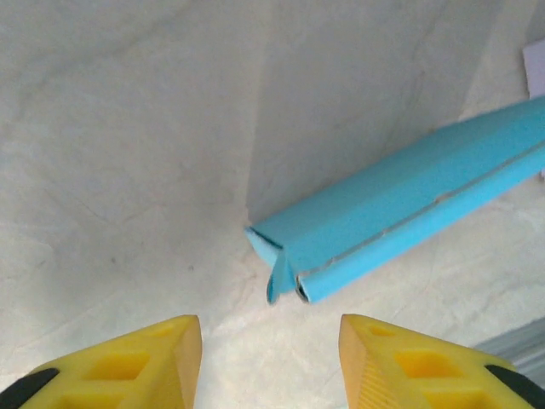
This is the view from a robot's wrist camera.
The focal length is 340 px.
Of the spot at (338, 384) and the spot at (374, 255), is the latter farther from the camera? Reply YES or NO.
NO
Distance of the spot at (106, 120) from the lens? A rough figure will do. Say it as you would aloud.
twenty-five centimetres
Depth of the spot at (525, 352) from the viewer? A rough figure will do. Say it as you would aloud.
thirty-six centimetres
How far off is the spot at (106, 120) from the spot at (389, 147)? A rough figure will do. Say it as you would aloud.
twenty-four centimetres
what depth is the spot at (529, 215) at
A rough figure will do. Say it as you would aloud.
thirty-four centimetres
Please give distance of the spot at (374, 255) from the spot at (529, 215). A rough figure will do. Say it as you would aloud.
twenty-nine centimetres
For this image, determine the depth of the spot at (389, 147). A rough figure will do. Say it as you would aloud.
thirty centimetres
